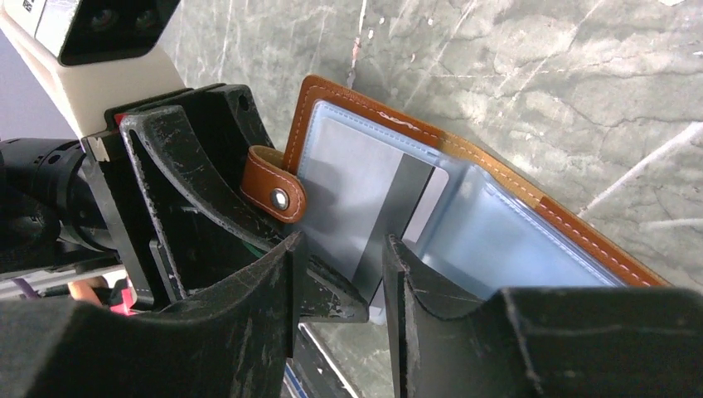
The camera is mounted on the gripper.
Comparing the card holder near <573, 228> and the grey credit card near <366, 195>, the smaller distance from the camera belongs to the card holder.
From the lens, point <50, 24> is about 11.3 centimetres away.
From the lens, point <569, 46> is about 10.4 centimetres away.
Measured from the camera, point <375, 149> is 13.8 centimetres away.
